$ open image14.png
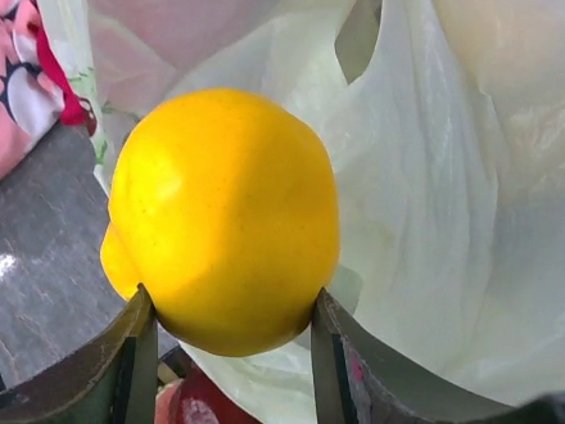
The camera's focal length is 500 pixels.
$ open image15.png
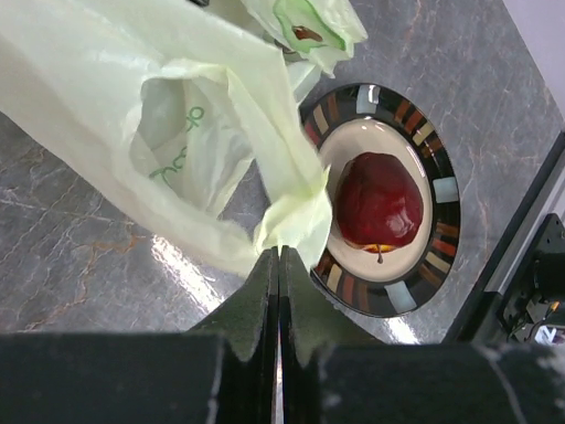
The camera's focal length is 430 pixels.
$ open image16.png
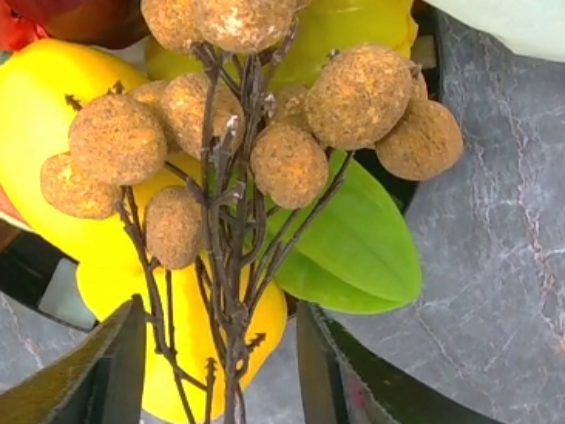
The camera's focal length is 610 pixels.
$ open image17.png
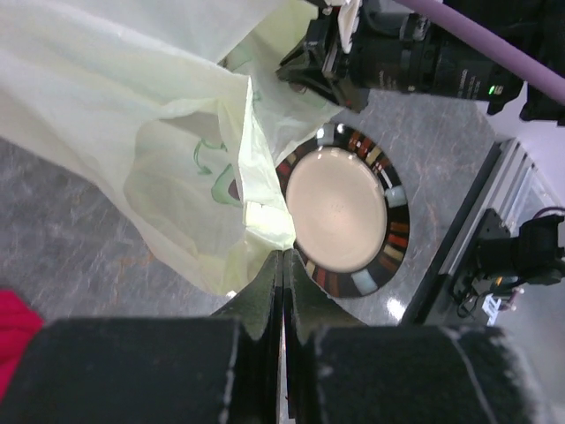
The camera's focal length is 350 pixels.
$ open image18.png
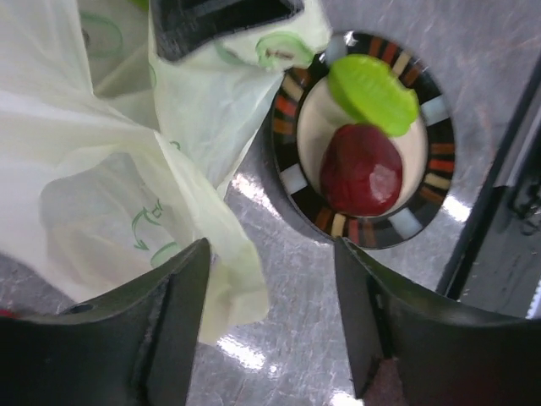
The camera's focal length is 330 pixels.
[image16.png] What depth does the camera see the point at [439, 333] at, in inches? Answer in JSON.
{"value_in": 12.6}

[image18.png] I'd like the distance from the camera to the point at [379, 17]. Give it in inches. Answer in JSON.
{"value_in": 14.8}

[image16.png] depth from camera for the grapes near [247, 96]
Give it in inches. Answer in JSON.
{"value_in": 5.9}

